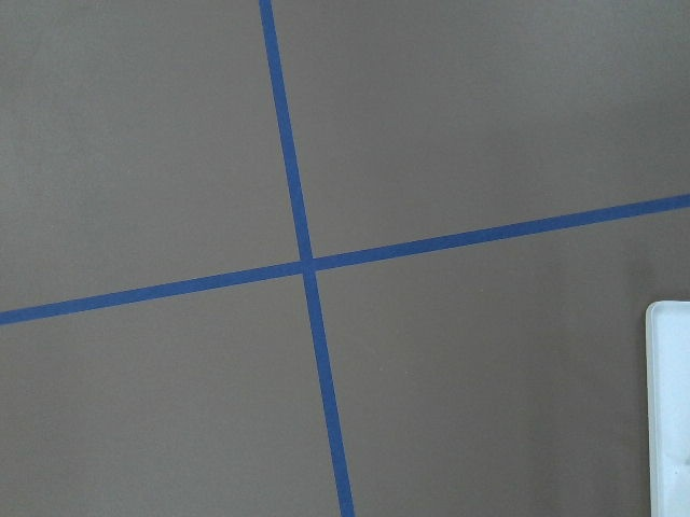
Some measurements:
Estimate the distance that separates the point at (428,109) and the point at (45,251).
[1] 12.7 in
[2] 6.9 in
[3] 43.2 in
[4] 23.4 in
1
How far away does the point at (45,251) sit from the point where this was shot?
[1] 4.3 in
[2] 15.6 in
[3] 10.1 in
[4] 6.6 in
2
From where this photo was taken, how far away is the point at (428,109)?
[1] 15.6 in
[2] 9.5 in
1
